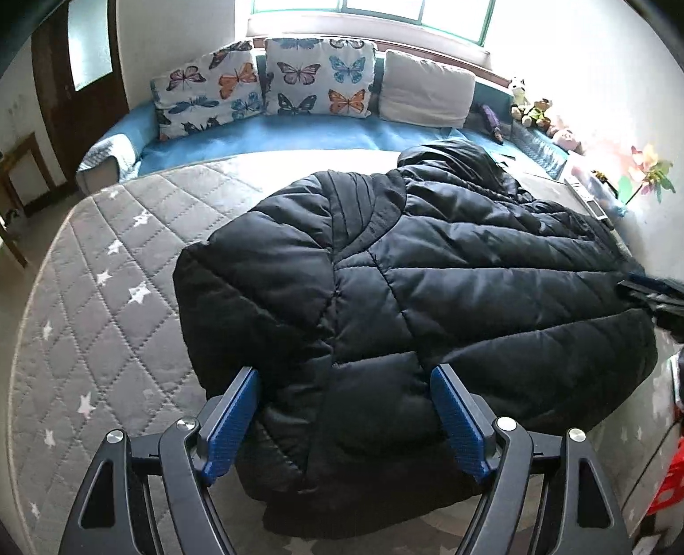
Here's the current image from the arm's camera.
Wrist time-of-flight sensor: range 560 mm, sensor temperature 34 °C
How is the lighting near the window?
Bright and overexposed
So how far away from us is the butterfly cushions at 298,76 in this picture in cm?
Maybe 154.9 centimeters.
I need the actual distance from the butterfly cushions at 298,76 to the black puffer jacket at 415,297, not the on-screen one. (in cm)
My estimate is 205.8 centimeters.
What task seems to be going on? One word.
Folding
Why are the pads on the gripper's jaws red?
The pads on the gripper's jaws are blue, not red.
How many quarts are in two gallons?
There are eight quarts in two gallons.
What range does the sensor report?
560 mm
